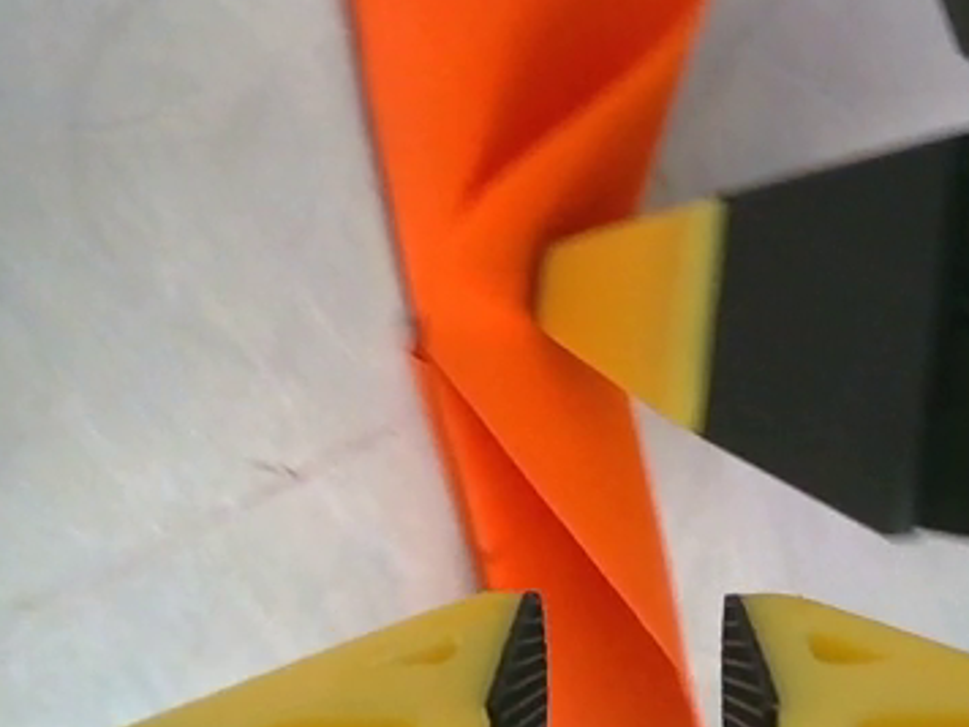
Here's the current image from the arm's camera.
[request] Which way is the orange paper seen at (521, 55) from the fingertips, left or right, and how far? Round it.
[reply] left 0.02 m
